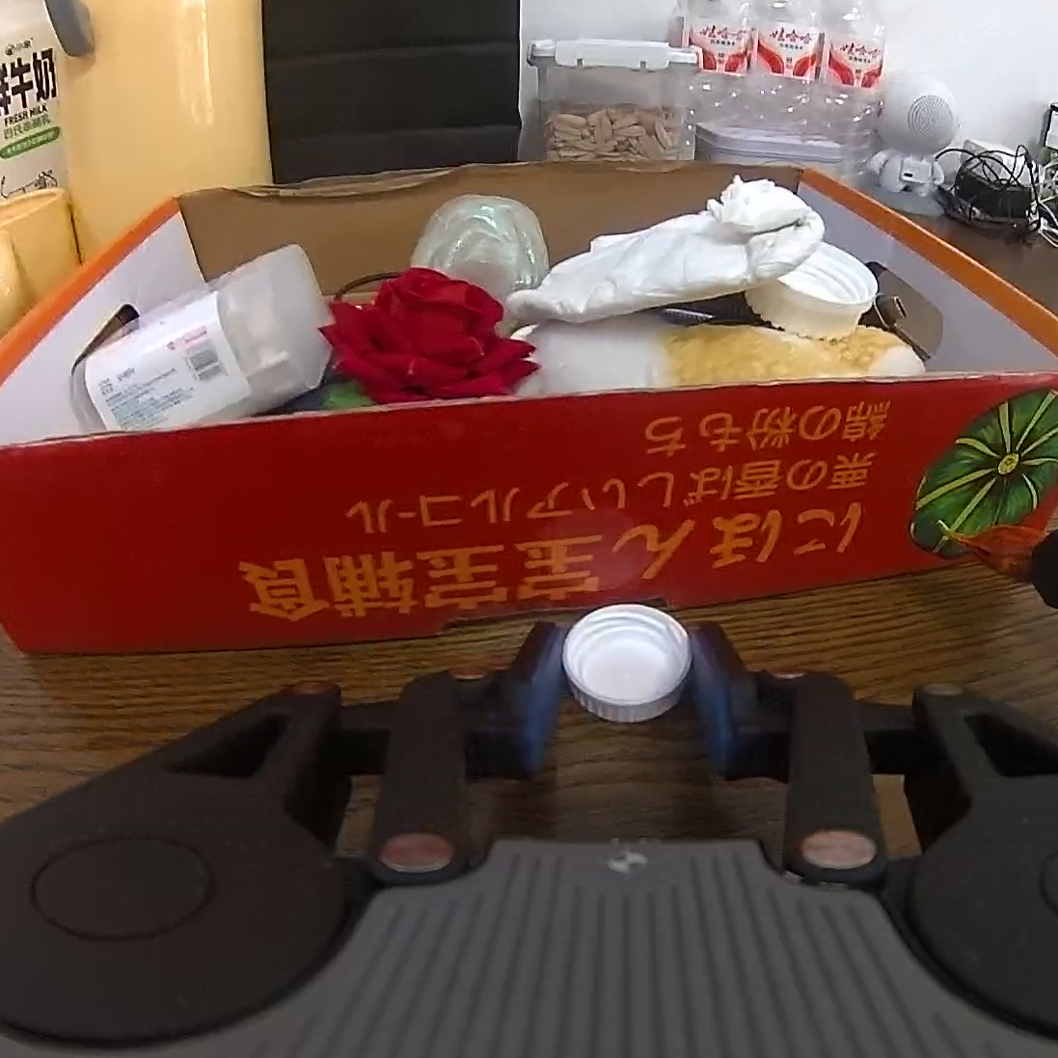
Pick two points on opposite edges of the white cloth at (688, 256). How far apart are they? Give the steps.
Physical span ≈ 9.0 cm
Edges: (535, 322), (808, 206)
Span in the image = √((808 - 535)² + (322 - 206)²) = 297 px
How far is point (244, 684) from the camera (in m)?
0.154
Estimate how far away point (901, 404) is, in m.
0.157
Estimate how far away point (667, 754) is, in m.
0.150
